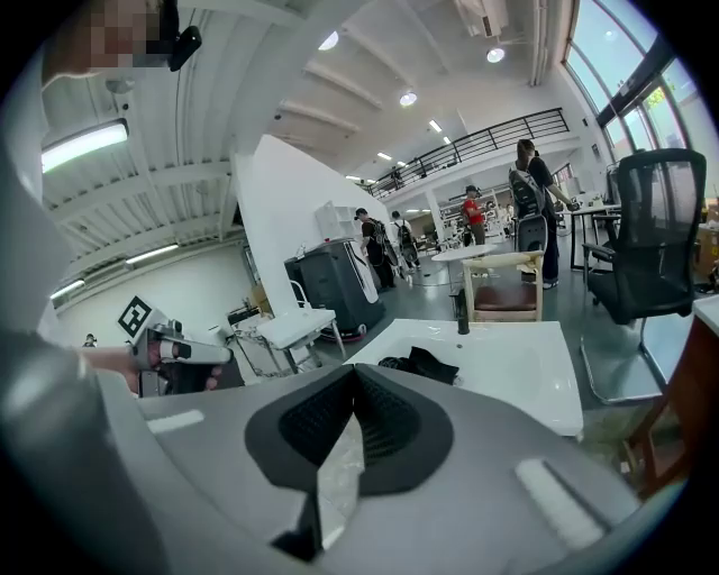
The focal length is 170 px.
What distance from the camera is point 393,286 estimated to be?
334.1 centimetres

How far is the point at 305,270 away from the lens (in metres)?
1.851

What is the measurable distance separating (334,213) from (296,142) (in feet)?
15.439

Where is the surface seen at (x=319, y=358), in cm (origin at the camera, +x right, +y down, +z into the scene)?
(-37.2, 80.5, 169.4)

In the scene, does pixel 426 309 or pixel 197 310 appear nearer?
pixel 426 309

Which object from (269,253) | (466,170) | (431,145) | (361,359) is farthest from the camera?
(431,145)

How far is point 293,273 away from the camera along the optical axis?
2.049m

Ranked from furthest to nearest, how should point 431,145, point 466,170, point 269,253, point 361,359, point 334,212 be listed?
point 431,145, point 466,170, point 334,212, point 269,253, point 361,359

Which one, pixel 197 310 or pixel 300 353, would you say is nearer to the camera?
pixel 300 353

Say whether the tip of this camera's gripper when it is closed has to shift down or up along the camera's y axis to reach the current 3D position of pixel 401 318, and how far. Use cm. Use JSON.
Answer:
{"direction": "down", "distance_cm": 36.8}

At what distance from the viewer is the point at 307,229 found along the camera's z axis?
294.0 cm

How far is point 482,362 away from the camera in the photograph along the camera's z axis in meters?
0.486

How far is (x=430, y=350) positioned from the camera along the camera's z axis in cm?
63.9

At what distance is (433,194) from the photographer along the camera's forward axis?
16.877 ft

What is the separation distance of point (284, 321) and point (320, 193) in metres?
2.833

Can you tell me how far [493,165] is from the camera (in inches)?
139.70

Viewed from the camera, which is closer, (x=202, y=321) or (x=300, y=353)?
(x=300, y=353)

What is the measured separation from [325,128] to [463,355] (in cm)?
739.9

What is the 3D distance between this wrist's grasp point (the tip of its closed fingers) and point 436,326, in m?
0.697

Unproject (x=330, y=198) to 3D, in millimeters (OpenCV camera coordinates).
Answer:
(-511, -1812, 3405)

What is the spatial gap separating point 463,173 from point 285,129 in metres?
5.953

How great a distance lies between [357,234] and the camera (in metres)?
3.535

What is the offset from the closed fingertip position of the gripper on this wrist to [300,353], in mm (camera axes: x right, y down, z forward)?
(-620, 761, 1730)

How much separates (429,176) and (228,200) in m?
5.737

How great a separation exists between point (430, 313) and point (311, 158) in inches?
148.60

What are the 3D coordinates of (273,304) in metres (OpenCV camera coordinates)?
(-0.903, 0.246, 1.782)

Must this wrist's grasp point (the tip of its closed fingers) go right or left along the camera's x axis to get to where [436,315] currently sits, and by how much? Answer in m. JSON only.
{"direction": "right", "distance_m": 0.921}
